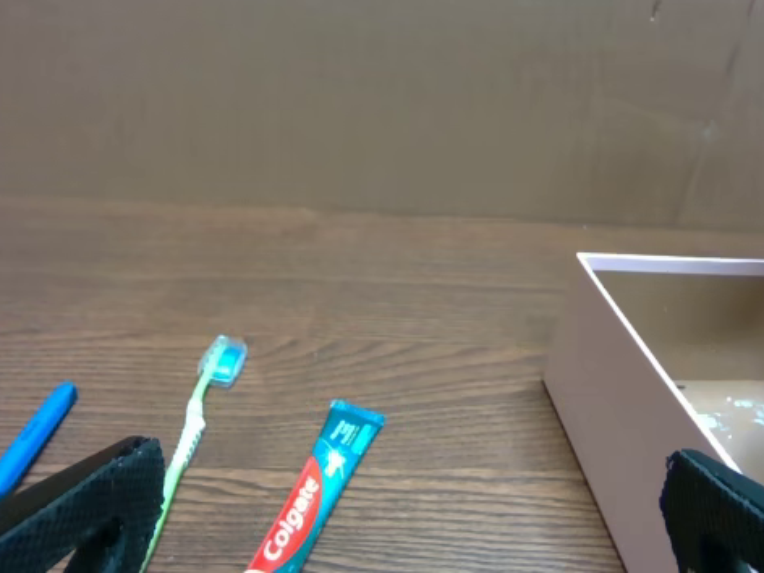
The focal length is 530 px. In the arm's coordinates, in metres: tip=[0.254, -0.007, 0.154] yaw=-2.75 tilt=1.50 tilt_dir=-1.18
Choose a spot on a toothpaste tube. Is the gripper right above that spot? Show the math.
Toothpaste tube: pixel (353, 424)
Where the gripper would land: below the image
Error right in the image ~ -0.020 m
Error up in the image ~ 0.165 m
Image right, in the arm's axes = (cos(yaw), sin(yaw)) = (cos(-2.75), sin(-2.75)) = (-0.924, -0.382)
Image up, in the arm's axes = (-sin(yaw), cos(yaw)) = (0.382, -0.924)
Move = error right * image right + error up * image up = -0.020 * (-0.924, -0.382) + 0.165 * (0.382, -0.924) = (0.082, -0.145) m
New position = tip + move = (0.254, -0.007) + (0.082, -0.145) = (0.336, -0.152) m
Distance to move = sqrt(0.082**2 + (-0.145)**2) = 0.167 m
Lined up (within 0.02 m)? 0.167 >= 0.02, so no
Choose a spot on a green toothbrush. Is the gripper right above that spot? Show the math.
Green toothbrush: pixel (224, 356)
Where the gripper would land: below the image
Error right in the image ~ -0.114 m
Error up in the image ~ 0.219 m
Image right, in the arm's axes = (cos(yaw), sin(yaw)) = (cos(-2.75), sin(-2.75)) = (-0.924, -0.382)
Image up, in the arm's axes = (-sin(yaw), cos(yaw)) = (0.382, -0.924)
Move = error right * image right + error up * image up = -0.114 * (-0.924, -0.382) + 0.219 * (0.382, -0.924) = (0.189, -0.159) m
New position = tip + move = (0.254, -0.007) + (0.189, -0.159) = (0.443, -0.166) m
Distance to move = sqrt(0.189**2 + (-0.159)**2) = 0.247 m
Lined up (within 0.02 m)? 0.247 >= 0.02, so no
